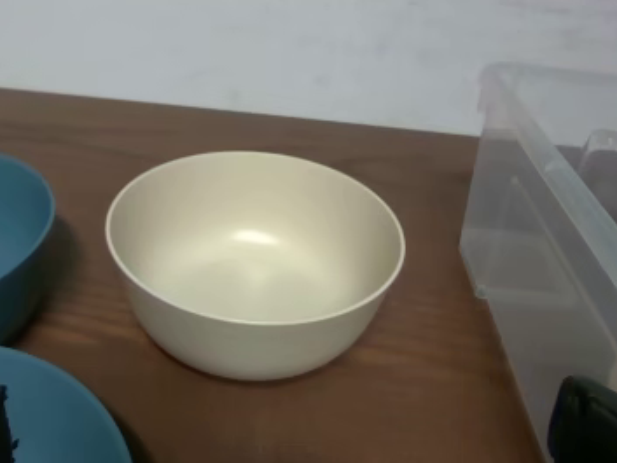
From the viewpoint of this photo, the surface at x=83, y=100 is 58.4 centimeters away.
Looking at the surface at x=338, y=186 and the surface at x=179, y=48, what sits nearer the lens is the surface at x=338, y=186.
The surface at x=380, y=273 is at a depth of 31.9 centimeters.
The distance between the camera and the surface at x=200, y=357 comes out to 28.0 centimeters.
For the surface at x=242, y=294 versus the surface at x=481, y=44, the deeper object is the surface at x=481, y=44.
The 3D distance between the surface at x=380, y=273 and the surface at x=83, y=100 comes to 41.8 centimeters.
